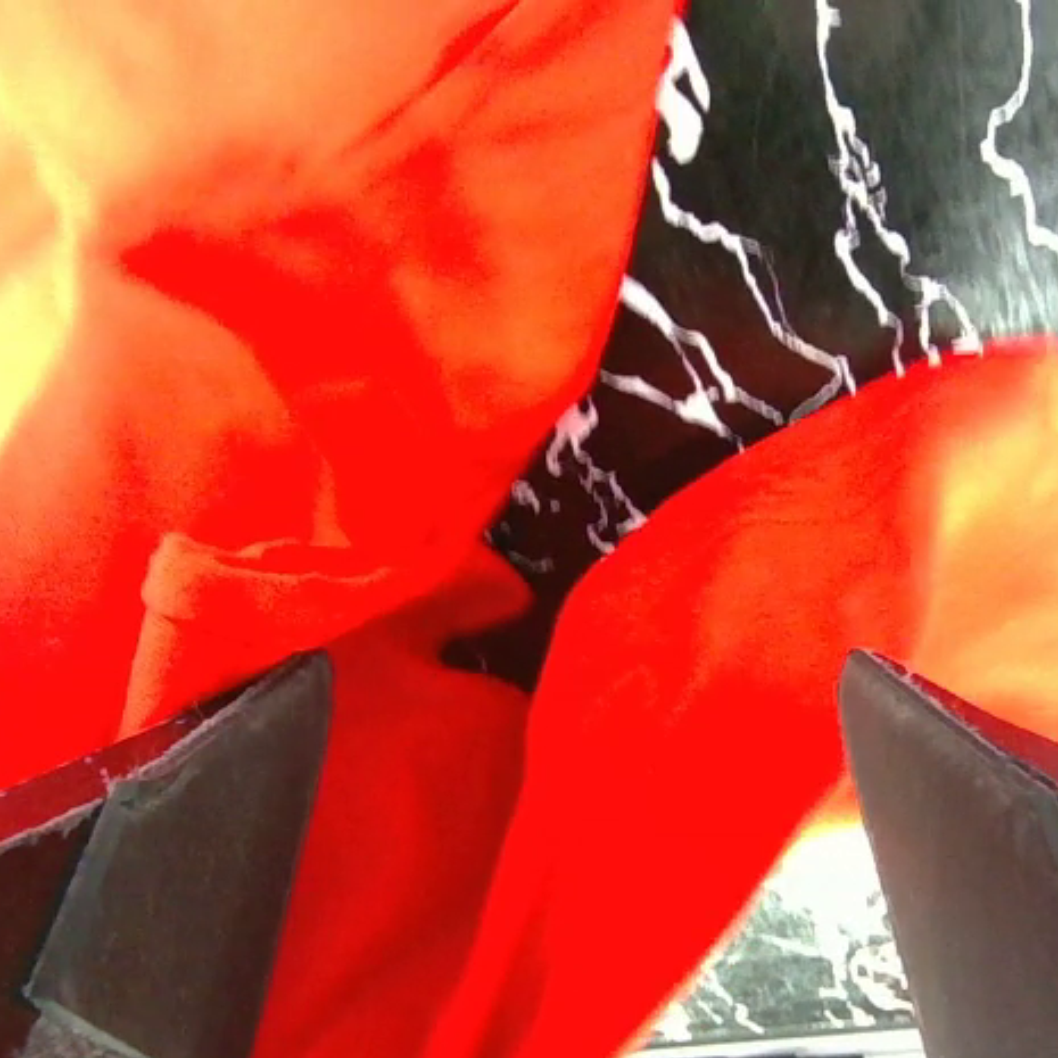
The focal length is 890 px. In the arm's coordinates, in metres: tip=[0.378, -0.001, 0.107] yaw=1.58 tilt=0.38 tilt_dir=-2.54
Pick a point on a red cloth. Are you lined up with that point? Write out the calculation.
Red cloth: at (235, 294)
Going straight down, the gripper lands at: (667, 431)
Gap right in the image ≈ -0.102 m
Gap up in the image ≈ 0.037 m
Image right, in the arm's axes = (cos(yaw), sin(yaw)) = (cos(1.58), sin(1.58)) = (-0.009, 1.000)
Image up, in the arm's axes = (-sin(yaw), cos(yaw)) = (-1.000, -0.009)
Move = gap right · image right + gap up · image up = -0.102 · (-0.009, 1.000) + 0.037 · (-1.000, -0.009) = (-0.036, -0.102) m
Goal = tip + move = (0.378, -0.001) + (-0.036, -0.102) = (0.342, -0.103) m
Distance to move = √((-0.036)² + (-0.102)²) = 0.108 m
Lined up (within 0.02 m)? 0.108 ≥ 0.02, so no
